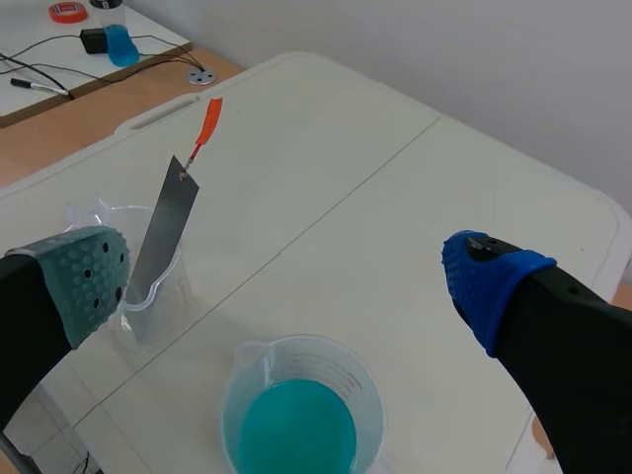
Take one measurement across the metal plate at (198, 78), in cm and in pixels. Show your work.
Actual size ≈ 6.9 cm
Edge pixels: (187, 77), (215, 77)
Size in pixels = 215 - 187 = 28 px
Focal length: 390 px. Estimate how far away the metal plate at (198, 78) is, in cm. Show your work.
Depth = focal length × actual size / size in pixels = 390 × 6.9 / 28 = 96.1 cm
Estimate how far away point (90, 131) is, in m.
0.80
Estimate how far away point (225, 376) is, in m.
0.32
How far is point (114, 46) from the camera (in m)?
0.91
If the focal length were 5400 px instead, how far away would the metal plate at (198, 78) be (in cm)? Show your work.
Depth = focal length × actual size / size in pixels = 5400 × 6.9 / 28 = 1330.7 cm
